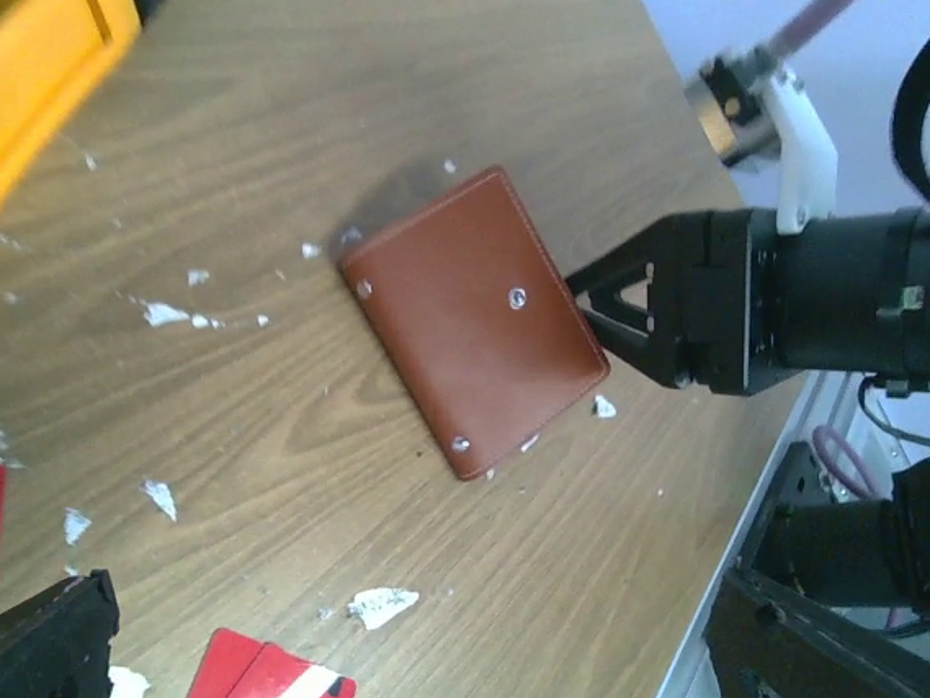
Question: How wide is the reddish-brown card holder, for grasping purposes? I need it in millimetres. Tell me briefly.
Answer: For the reddish-brown card holder, the width is 81 millimeters.

